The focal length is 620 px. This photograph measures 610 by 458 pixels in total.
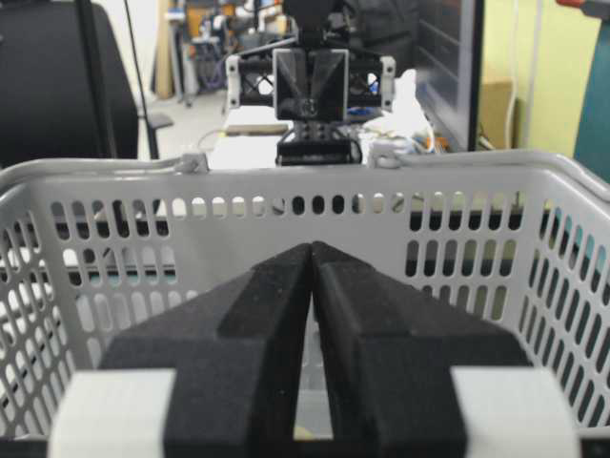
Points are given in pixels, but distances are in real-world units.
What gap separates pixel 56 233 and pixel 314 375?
19.9cm

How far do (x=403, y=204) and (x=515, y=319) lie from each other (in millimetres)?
117

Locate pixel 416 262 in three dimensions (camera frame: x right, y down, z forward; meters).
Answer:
(0.078, 0.017, 0.418)

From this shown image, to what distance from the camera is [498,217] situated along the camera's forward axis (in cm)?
39.9

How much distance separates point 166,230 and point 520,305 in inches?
9.48

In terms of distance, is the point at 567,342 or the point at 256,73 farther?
the point at 256,73

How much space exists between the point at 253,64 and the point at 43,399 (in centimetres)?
29.5

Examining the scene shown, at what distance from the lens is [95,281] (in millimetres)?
427

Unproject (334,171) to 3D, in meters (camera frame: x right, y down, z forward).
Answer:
(0.020, -0.041, 0.380)

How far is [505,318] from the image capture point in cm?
42.8

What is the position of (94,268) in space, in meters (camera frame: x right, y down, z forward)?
(-0.143, 0.021, 0.428)

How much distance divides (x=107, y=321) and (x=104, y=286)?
0.100ft

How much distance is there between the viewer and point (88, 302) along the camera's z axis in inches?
16.99

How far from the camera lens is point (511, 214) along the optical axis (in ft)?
1.342

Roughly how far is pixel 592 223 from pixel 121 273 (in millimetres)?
287

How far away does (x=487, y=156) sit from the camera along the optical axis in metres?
0.376

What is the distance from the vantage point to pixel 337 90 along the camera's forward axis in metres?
0.484

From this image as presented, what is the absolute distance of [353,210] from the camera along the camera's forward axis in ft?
1.315

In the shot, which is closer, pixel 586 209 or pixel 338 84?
pixel 586 209

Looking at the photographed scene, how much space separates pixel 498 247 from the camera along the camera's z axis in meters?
0.400
